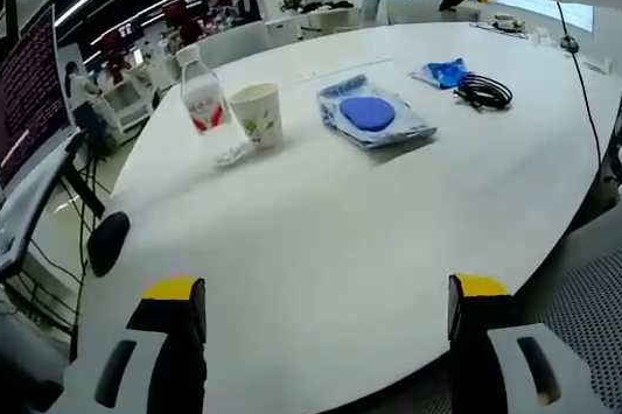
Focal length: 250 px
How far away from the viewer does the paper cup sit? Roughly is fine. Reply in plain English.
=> In this image, the depth of the paper cup is roughly 31cm.
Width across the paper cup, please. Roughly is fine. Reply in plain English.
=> The width across the paper cup works out to 6cm.
